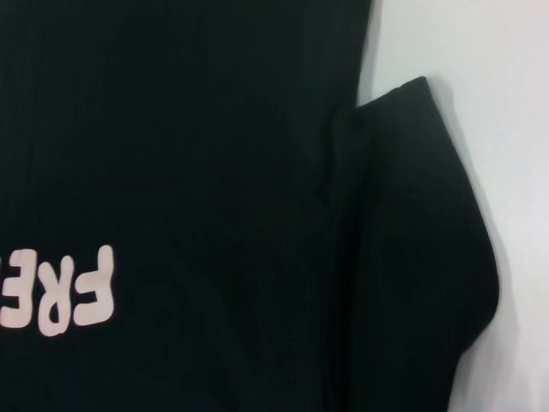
From the look of it, the sleeve @ x=420, y=241 is 0.227 meters from the camera.
Between the point at x=449, y=334 and the point at x=233, y=141, the one that comes first in depth is the point at x=449, y=334.
Of the two, the point at x=501, y=194 and the point at x=65, y=372, the farther is the point at x=65, y=372.
Going straight from the sleeve @ x=420, y=241 to the letters @ x=60, y=287 covers 0.238 meters.
The letters @ x=60, y=287 sit 0.342 meters from the camera.
Taking depth into account, the point at x=244, y=39 and the point at x=501, y=194 are 0.173 meters apart.
